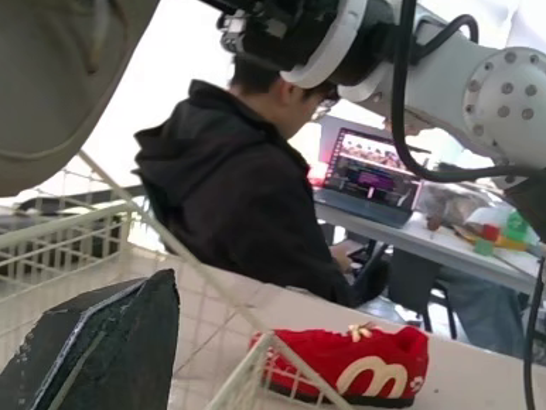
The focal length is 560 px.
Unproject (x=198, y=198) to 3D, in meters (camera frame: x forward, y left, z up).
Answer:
(0.953, 0.123, 0.011)

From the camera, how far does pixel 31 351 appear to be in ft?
0.225

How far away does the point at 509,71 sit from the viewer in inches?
10.89

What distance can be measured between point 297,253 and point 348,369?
0.462 meters

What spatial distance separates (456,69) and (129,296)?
24.7 cm

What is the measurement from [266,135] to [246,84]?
0.131m

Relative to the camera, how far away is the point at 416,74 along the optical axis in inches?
11.23

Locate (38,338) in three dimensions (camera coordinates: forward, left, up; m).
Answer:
(0.071, 0.029, -0.017)

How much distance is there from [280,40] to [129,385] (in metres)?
0.210

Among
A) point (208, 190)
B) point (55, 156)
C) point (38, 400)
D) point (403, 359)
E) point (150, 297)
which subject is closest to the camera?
point (38, 400)

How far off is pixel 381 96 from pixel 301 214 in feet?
2.171

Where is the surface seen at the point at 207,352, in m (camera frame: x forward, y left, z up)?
(0.525, 0.062, -0.140)

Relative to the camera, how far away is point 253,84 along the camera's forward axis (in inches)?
41.39

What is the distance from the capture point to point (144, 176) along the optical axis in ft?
3.336

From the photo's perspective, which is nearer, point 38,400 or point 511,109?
point 38,400

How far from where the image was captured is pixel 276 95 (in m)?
1.049

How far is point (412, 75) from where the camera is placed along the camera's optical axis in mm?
285

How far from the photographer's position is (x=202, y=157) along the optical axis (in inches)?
38.01

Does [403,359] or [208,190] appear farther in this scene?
[208,190]

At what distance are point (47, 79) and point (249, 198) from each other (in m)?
0.713

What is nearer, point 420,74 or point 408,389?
point 420,74

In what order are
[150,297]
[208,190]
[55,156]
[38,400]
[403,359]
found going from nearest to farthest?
[38,400] → [150,297] → [55,156] → [403,359] → [208,190]

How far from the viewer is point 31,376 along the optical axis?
6.4 cm
